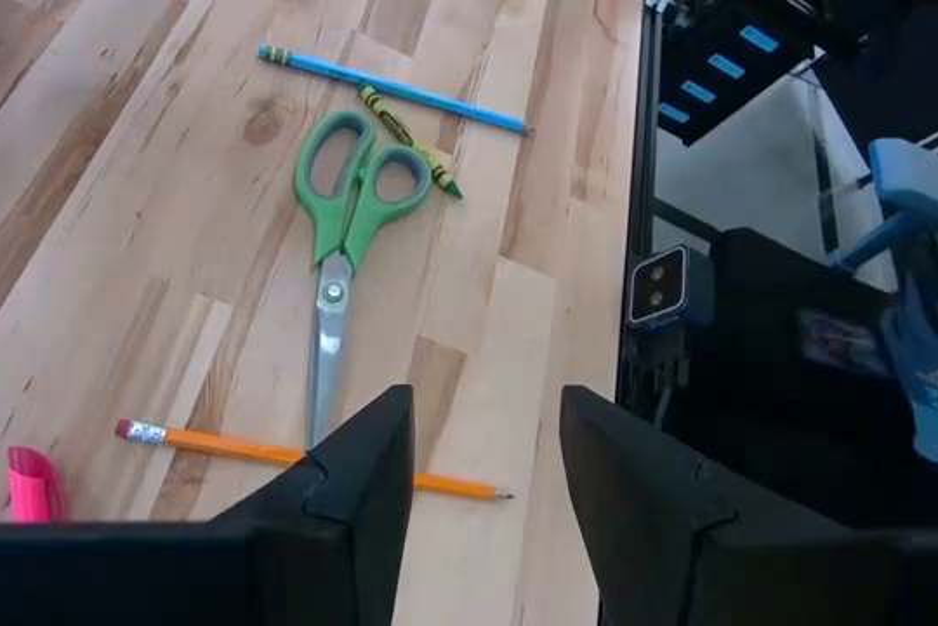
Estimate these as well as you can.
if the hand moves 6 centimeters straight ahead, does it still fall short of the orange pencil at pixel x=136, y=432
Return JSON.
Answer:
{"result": true}
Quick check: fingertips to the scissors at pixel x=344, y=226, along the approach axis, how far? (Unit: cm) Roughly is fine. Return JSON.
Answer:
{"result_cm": 21}
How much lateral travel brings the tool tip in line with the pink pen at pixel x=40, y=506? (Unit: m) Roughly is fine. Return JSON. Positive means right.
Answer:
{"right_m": -0.16}
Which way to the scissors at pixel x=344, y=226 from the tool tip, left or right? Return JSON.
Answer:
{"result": "left"}
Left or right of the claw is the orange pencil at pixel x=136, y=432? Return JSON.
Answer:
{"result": "left"}
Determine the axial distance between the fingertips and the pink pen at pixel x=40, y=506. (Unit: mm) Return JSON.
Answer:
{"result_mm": 79}
